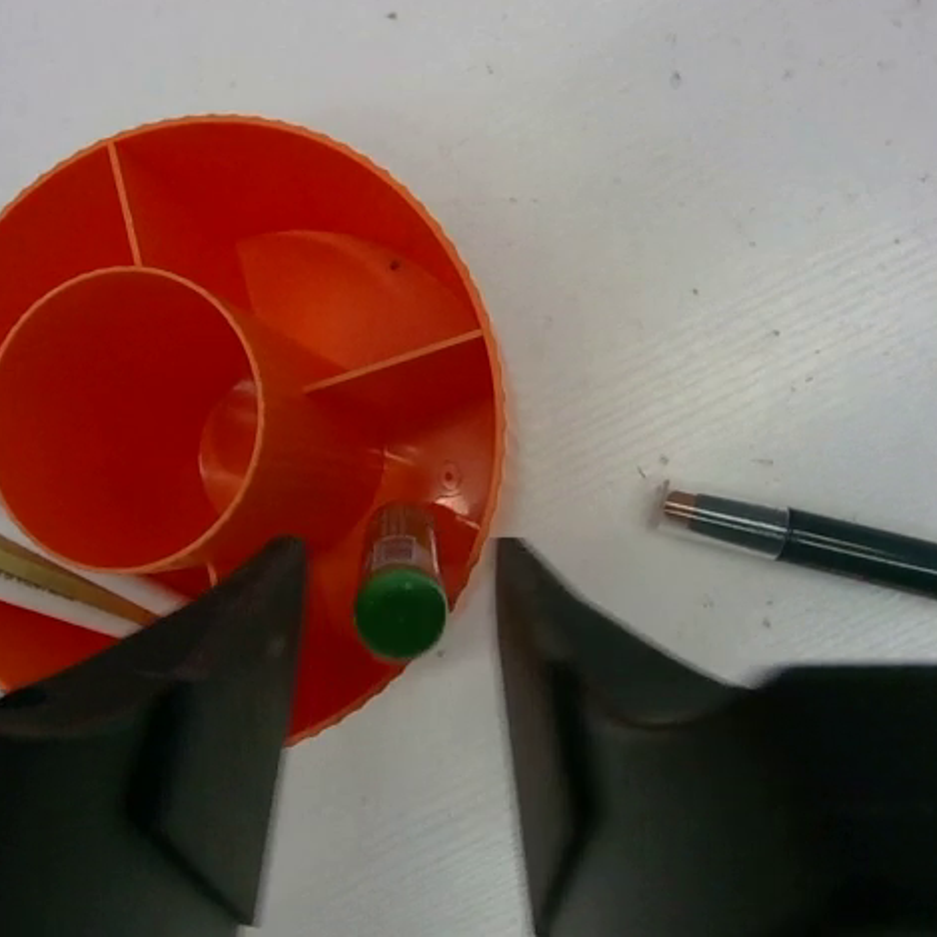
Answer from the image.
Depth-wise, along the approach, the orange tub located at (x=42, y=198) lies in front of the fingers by 8.8 cm.
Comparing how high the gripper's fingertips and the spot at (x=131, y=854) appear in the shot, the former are higher.
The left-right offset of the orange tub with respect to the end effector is 8.7 cm left.
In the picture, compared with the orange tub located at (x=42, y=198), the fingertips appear lower.
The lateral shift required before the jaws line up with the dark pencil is 13.0 cm right.
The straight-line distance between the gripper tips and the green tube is 1.6 cm.
